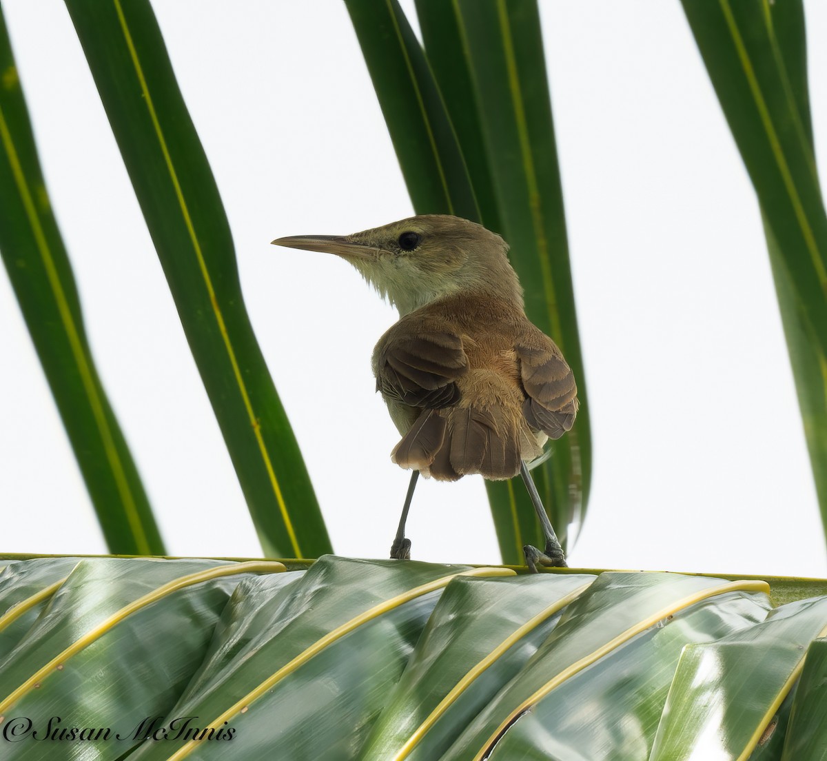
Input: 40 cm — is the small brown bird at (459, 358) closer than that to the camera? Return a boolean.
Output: true
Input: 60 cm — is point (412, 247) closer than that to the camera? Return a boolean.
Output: true
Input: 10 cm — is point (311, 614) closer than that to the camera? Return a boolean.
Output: false
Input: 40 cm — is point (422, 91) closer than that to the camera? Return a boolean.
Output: true
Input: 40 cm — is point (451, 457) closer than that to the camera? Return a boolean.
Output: true
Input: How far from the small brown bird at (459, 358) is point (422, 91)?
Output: 5.7 cm
